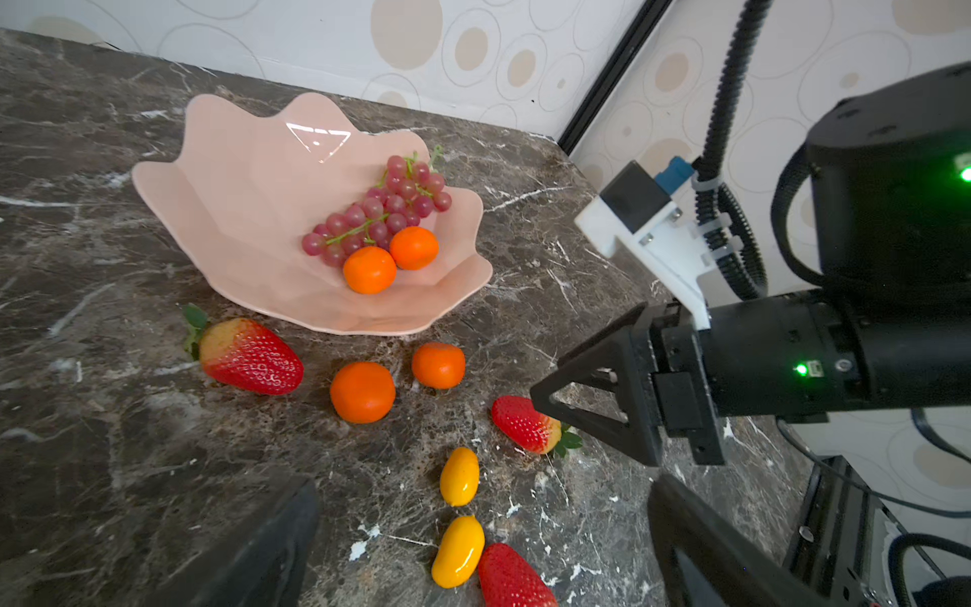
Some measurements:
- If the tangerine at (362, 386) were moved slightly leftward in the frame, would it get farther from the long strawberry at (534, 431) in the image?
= yes
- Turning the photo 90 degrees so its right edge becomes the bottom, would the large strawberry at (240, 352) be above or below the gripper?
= above
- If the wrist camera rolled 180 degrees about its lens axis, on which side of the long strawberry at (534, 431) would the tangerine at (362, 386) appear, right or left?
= right
